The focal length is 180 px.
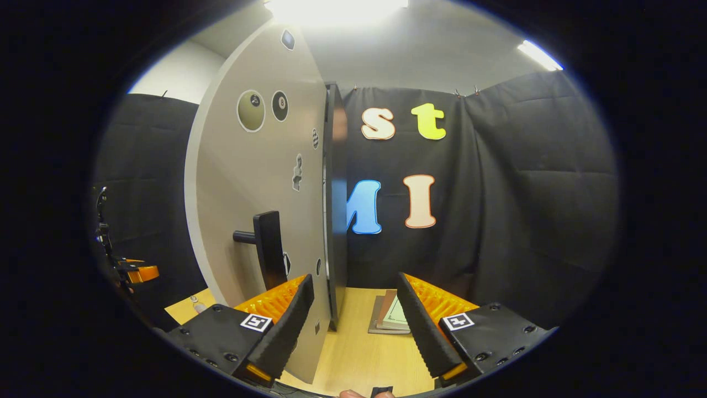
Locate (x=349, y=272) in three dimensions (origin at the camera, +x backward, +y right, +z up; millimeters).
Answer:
(-920, -28, -436)

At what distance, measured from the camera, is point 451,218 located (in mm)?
826

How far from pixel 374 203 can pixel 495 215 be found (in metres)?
0.621

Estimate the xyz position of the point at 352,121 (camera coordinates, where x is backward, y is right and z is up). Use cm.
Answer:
(-87.4, -1.2, 50.9)

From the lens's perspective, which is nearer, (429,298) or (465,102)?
(429,298)

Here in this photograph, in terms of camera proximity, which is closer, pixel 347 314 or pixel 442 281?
pixel 347 314

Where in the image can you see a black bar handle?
(269,249)

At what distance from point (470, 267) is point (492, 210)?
0.363 m

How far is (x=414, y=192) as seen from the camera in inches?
34.48

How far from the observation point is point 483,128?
70.5cm

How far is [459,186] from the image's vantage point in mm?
815

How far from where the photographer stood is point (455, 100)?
824 millimetres

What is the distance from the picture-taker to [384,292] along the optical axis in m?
0.795

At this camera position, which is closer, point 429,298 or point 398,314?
point 429,298

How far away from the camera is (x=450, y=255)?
806 mm

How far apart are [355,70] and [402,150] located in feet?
2.476

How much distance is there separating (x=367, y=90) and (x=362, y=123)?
28.0 cm

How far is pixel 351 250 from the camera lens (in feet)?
2.971
